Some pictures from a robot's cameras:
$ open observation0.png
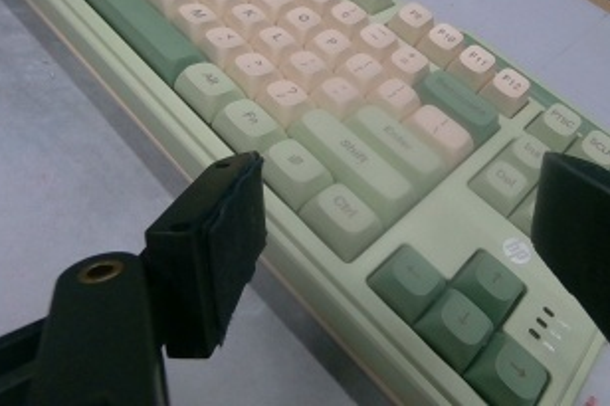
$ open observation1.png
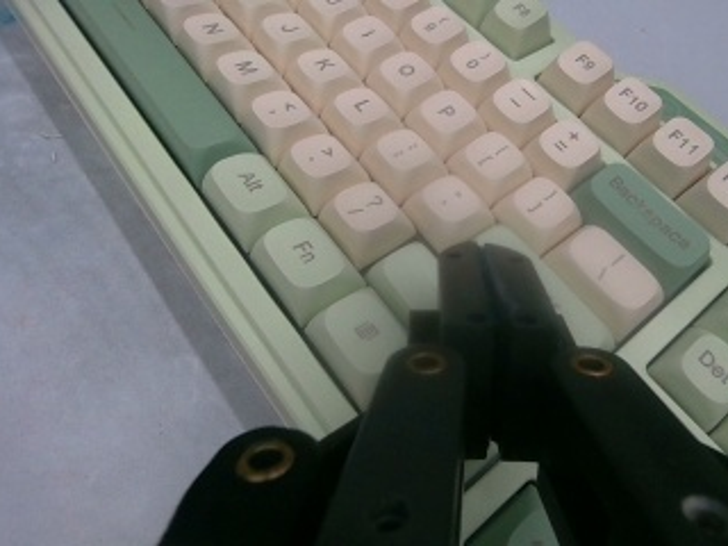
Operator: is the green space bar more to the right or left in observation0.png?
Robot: left
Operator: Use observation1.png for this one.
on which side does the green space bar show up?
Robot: left
